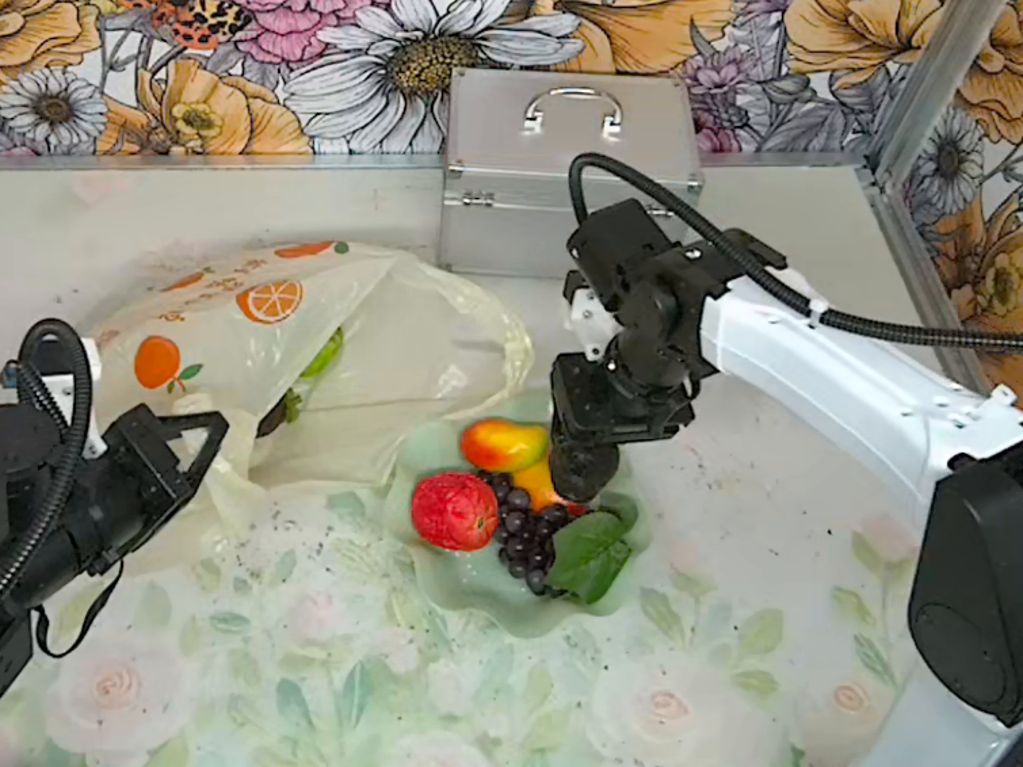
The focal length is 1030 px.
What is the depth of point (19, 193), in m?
1.24
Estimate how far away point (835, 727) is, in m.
0.83
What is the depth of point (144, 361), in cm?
82.9
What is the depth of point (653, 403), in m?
0.77
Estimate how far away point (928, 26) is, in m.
1.15
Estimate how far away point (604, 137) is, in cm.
106.4
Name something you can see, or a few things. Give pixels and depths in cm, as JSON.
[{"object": "green leaf grape bunch", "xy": [575, 554], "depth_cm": 83.9}]
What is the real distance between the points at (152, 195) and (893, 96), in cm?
89.2
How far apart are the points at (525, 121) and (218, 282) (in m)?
0.37
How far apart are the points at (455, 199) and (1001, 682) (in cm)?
65.7
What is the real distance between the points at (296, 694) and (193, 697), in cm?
8.4
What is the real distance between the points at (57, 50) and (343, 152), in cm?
36.1
